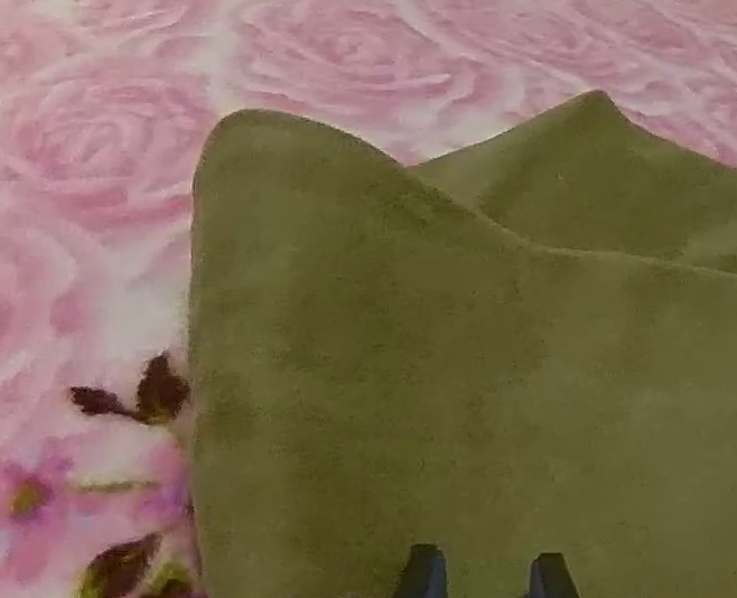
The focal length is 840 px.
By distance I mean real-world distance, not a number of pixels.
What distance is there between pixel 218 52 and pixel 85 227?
133 mm

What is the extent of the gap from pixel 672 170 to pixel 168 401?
18.7cm

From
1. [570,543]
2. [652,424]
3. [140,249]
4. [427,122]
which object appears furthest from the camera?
[427,122]

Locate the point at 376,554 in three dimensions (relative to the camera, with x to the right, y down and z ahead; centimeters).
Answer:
(0.1, 4.7, 15.1)

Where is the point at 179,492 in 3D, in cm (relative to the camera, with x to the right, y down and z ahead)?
(-4.2, 4.2, 17.8)

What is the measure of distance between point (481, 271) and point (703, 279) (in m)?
0.081

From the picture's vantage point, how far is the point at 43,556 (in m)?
0.158

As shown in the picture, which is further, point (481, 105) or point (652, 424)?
point (481, 105)

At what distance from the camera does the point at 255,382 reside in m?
0.170

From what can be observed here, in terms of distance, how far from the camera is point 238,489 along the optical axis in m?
0.155

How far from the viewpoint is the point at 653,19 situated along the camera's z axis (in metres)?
0.505

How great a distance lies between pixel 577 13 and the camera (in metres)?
0.474

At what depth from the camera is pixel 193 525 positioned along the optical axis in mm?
172

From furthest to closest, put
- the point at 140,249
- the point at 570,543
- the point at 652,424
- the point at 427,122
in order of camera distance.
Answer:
the point at 427,122
the point at 140,249
the point at 652,424
the point at 570,543

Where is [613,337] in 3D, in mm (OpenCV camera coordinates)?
(64, 10, 214)

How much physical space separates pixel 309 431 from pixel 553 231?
115 millimetres

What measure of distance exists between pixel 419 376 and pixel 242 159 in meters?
0.070

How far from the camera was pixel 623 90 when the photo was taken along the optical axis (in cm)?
39.4

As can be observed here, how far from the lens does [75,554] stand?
0.160 meters

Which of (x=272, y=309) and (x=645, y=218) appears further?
(x=645, y=218)

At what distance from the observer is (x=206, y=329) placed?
182mm

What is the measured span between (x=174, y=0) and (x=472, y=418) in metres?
0.283

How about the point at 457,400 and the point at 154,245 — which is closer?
the point at 457,400
